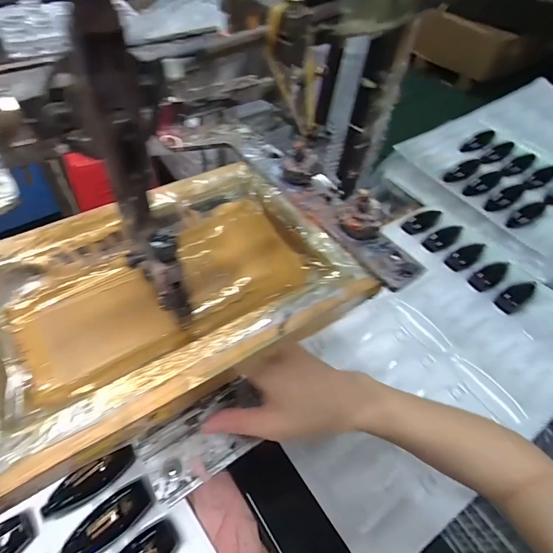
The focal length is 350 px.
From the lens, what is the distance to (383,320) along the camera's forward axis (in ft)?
1.88

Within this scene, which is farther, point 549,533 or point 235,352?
point 549,533

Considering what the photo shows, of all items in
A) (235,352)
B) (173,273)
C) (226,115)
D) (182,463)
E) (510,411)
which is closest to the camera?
(173,273)

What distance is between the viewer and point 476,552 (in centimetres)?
113.0

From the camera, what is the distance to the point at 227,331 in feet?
0.67

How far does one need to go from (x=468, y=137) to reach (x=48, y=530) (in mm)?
1011

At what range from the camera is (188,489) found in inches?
11.60

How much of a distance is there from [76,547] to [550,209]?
0.94 m

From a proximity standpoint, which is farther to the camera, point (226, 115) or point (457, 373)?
point (457, 373)

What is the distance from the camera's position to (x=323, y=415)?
0.28 meters

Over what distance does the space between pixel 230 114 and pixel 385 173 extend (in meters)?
0.52

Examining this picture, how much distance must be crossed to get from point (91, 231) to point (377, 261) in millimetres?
201

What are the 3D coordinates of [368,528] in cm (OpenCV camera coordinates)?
(9.7, 27.0, 39.7)

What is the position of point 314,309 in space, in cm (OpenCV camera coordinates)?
(2.3, 2.0, 22.1)

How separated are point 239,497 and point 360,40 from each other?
2.150ft

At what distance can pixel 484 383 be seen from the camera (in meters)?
0.52

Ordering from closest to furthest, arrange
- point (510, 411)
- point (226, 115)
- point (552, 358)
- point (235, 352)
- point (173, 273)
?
point (173, 273), point (235, 352), point (226, 115), point (510, 411), point (552, 358)

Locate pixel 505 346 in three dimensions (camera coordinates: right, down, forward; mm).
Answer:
(338, 104, 561)

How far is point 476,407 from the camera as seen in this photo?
0.50 metres

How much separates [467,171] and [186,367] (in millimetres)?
847

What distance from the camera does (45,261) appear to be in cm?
22.8

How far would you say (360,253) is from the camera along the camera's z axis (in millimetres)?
250

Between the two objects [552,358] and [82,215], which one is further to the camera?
[552,358]
